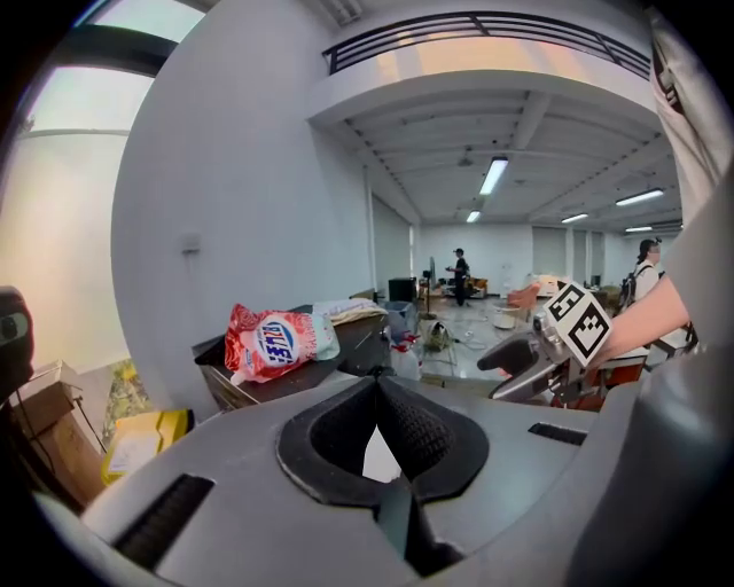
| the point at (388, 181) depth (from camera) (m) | 2.7 |
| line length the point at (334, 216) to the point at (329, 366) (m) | 1.6 |
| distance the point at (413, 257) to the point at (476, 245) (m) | 2.1 |
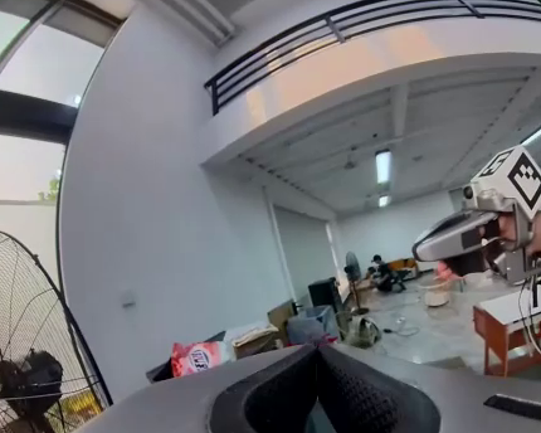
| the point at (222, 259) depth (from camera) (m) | 1.9 |
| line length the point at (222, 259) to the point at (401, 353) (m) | 2.5 |
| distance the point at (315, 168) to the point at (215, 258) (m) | 2.3 |
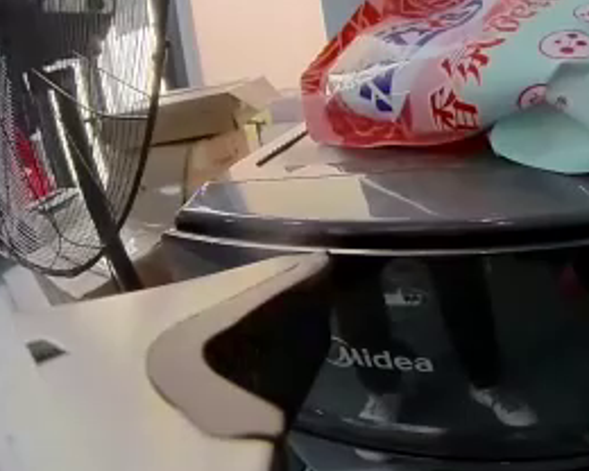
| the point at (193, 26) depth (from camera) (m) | 1.5 |
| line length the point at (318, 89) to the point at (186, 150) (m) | 1.0 |
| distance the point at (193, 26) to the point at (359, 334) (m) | 1.7 |
